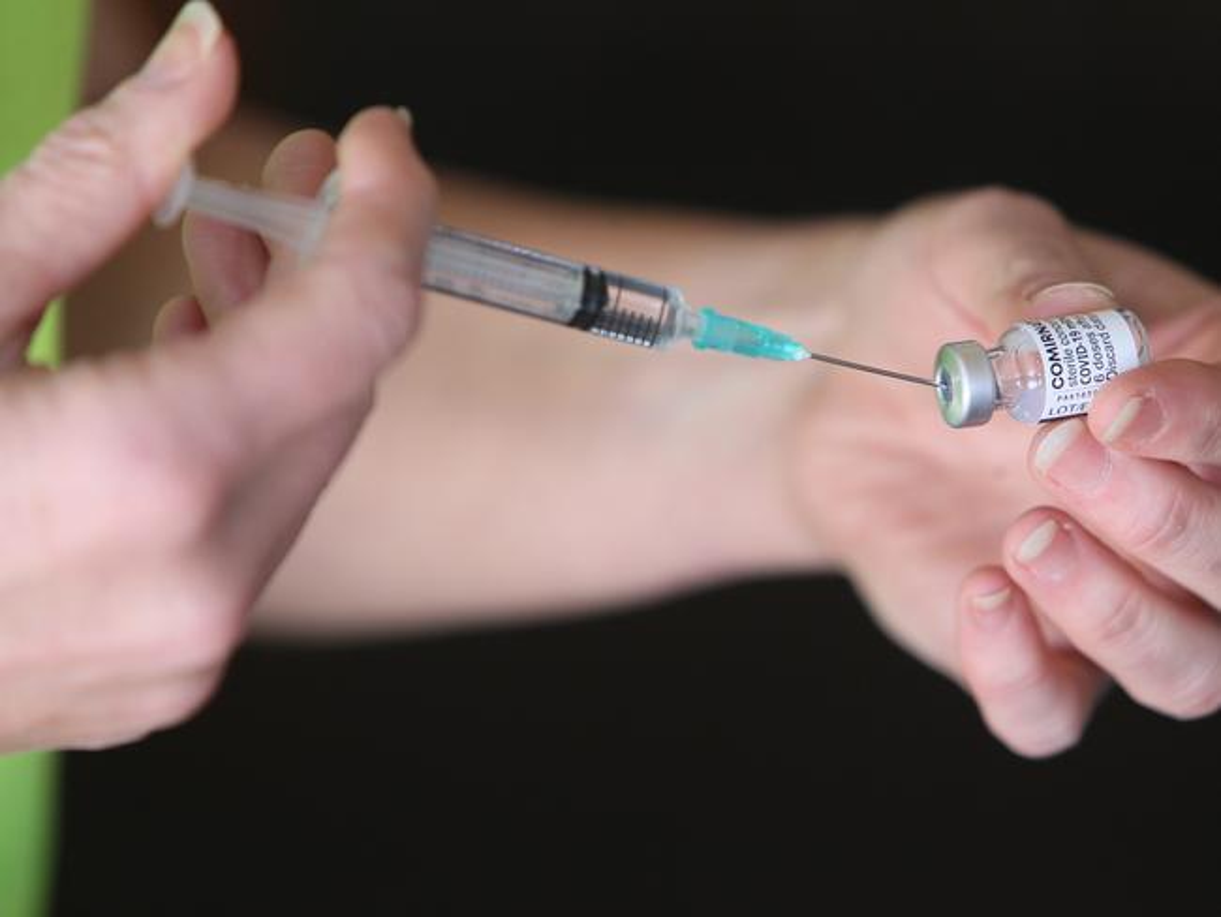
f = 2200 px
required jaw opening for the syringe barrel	1.0cm
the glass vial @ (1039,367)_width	1.5cm
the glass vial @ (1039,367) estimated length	3.3cm
